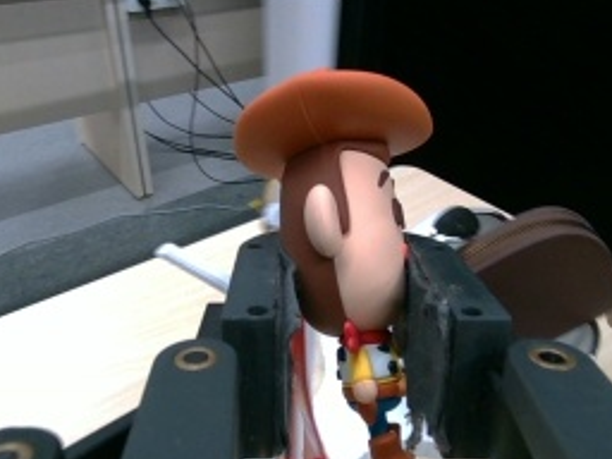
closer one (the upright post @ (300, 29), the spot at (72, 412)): The upright post @ (300, 29)
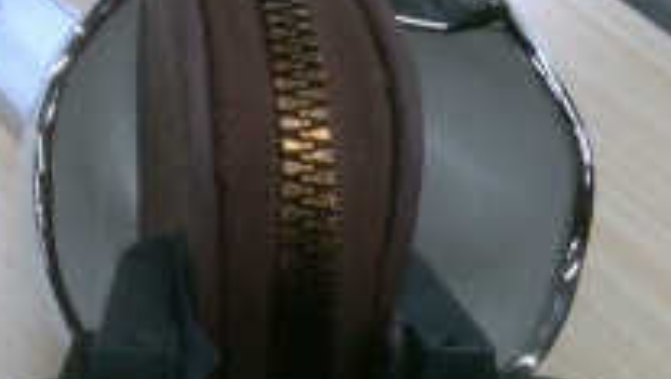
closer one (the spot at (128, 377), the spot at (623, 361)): The spot at (128, 377)
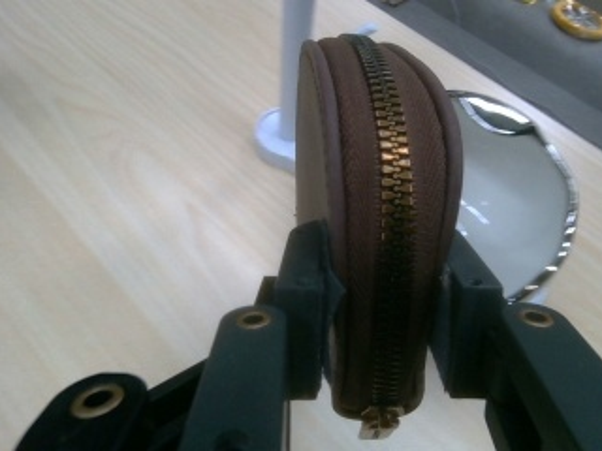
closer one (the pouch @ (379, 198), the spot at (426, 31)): The pouch @ (379, 198)
